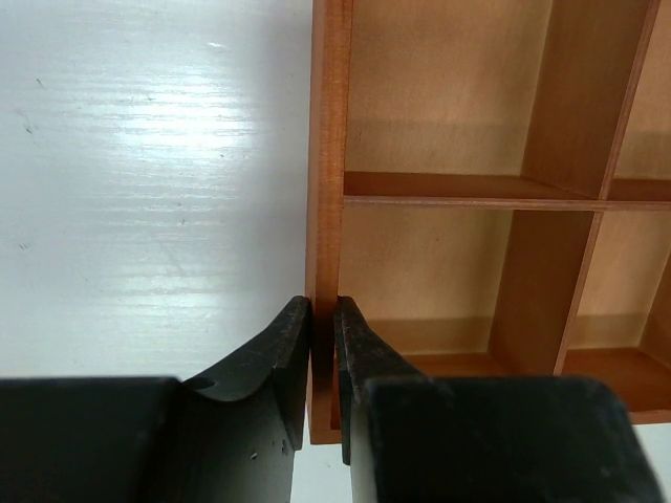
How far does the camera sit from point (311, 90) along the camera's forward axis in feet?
0.457

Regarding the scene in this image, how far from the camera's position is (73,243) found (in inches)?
6.25

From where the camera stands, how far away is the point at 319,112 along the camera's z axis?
114mm

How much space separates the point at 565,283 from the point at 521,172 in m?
0.051

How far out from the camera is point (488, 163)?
167mm

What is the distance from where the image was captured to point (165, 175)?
154mm

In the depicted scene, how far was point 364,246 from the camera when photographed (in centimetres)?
17.0

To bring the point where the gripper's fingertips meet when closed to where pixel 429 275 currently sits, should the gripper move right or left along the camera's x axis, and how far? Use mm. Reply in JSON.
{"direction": "right", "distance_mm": 46}

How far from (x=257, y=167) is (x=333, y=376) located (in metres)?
0.083

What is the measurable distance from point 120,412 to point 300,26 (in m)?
0.145

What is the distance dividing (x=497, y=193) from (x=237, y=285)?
0.354 ft

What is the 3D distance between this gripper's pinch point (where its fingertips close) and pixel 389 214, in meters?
0.045

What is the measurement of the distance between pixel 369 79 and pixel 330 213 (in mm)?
64

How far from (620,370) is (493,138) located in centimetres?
12.5

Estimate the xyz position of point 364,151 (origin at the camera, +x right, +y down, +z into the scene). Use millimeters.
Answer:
(10, -41, 159)

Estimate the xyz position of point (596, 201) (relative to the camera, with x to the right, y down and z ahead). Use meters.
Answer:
(0.087, -0.019, 0.137)

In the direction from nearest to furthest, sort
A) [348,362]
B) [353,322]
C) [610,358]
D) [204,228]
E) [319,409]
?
[348,362], [353,322], [319,409], [204,228], [610,358]

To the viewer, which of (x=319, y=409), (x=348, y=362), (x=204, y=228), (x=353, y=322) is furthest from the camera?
(x=204, y=228)

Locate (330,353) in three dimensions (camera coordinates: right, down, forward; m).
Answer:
(-0.002, 0.031, 0.134)

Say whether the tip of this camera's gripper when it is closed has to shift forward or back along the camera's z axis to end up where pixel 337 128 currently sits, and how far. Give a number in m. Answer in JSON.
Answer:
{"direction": "back", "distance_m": 0.037}

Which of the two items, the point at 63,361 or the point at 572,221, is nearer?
the point at 572,221

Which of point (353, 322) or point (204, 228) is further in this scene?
point (204, 228)

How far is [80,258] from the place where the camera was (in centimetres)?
16.1

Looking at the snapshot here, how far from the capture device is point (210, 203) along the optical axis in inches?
6.30

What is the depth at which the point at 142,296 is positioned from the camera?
169 millimetres

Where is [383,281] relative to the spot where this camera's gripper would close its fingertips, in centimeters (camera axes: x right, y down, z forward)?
(2.5, -0.6, 2.8)

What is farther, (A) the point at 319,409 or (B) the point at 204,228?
(B) the point at 204,228
